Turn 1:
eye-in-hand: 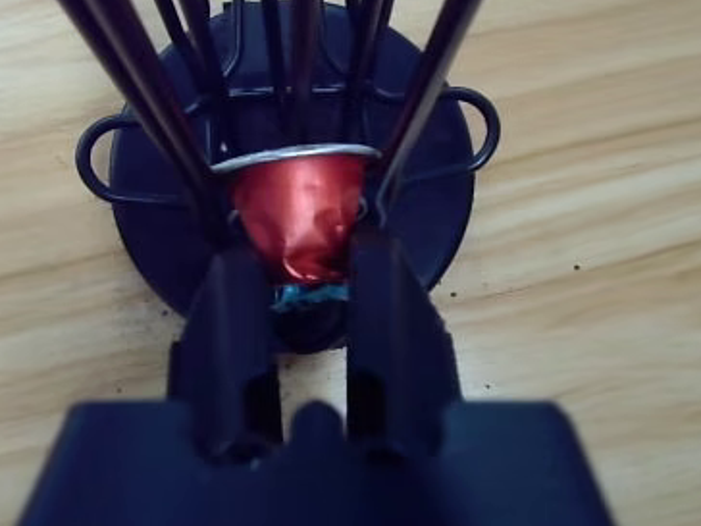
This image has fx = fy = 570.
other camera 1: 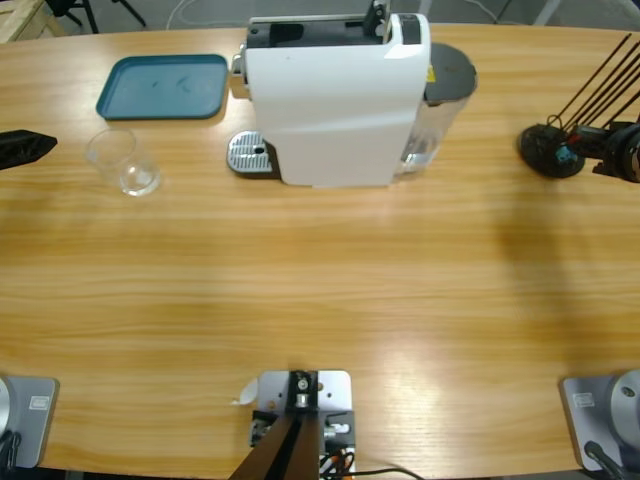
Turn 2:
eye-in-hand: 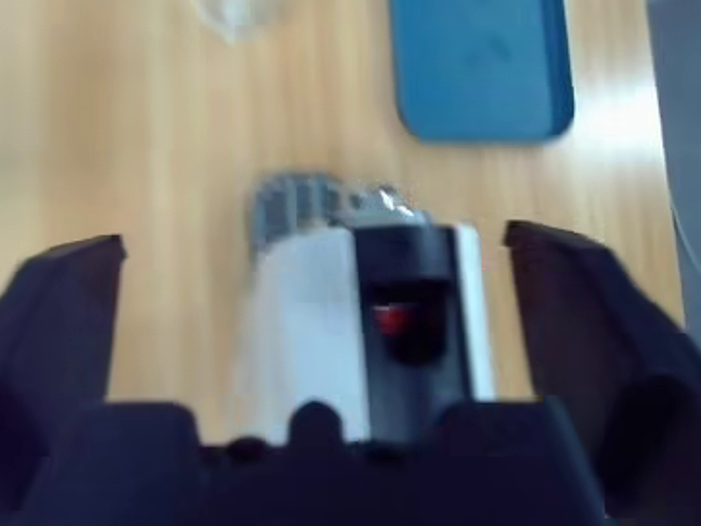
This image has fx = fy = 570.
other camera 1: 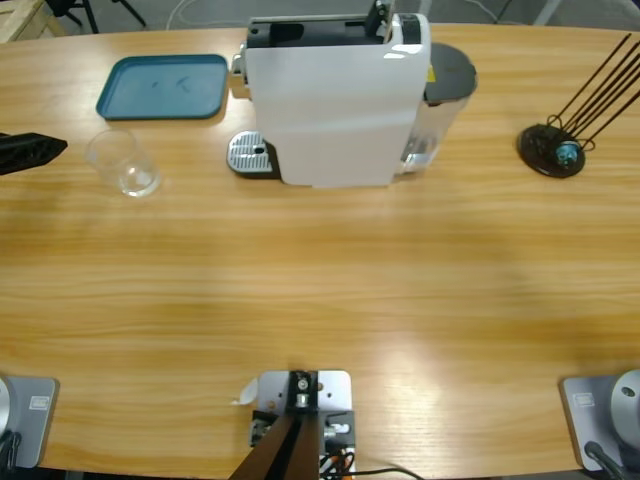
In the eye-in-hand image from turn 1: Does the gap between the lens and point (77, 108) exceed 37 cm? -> No.
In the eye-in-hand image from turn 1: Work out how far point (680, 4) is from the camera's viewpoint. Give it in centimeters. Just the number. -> 20.3
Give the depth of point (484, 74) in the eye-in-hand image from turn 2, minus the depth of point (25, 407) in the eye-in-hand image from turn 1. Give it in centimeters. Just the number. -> 35.7
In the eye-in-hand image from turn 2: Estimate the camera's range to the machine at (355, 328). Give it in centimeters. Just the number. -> 24.0
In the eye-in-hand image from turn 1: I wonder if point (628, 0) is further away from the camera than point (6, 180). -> Yes.
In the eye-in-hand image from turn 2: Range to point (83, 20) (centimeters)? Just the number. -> 42.2
